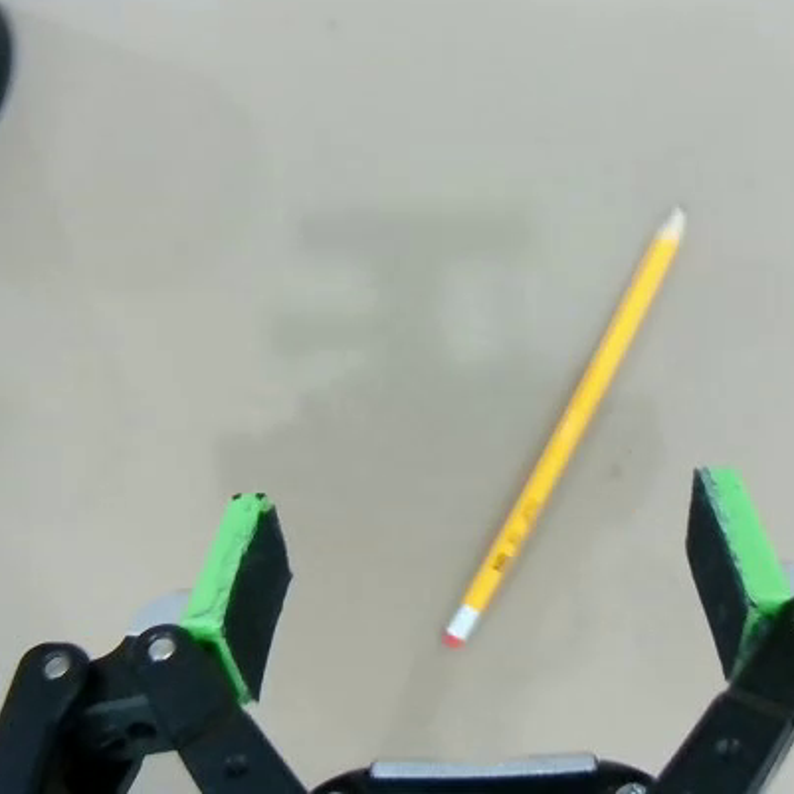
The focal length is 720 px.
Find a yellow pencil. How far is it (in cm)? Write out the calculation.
Location: (569, 424)
Opposite edges: (453, 647), (684, 213)
Size in pixels = √((684 - 453)² + (647 - 213)²) = 492 px
Physical size ≈ 18.8 cm
Depth = focal length · physical size / size in pixels = 720 · 18.8 / 492 = 27.5 cm
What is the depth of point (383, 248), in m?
0.247
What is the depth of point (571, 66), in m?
0.252
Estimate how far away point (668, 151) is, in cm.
25.9
